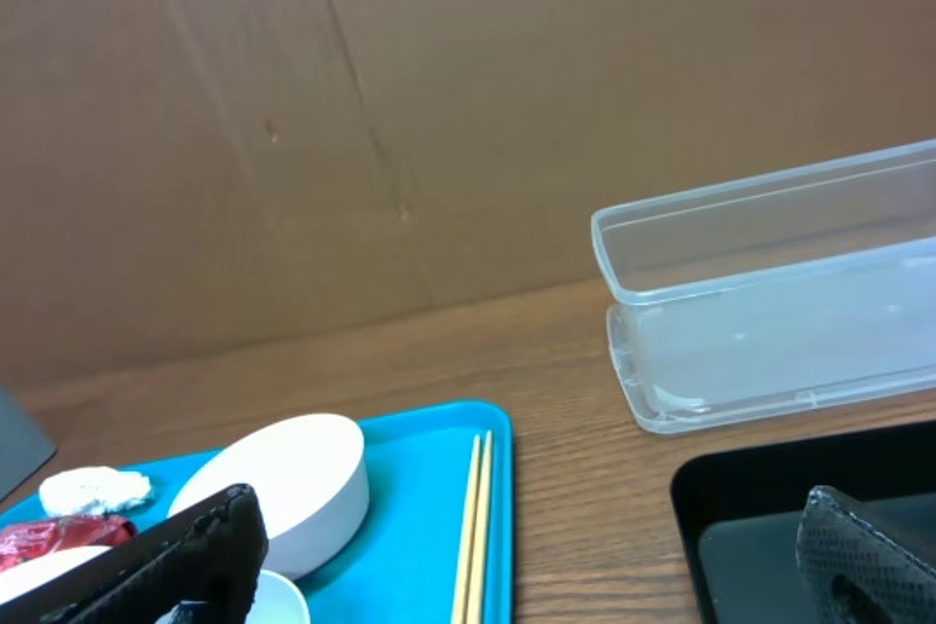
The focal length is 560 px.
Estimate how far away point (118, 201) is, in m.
0.60
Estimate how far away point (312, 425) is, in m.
0.39
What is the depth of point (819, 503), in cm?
8.9
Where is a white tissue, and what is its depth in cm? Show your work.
Pixel: (96, 491)
Endpoints: (38, 492), (149, 488)
Apparent span = sqrt((149 - 38)^2 + (492 - 488)^2) = 111 px
Real span: about 8.6 cm
Distance from the camera = focal length * real span / apparent span = 560 * 8.6 / 111 = 43.4 cm
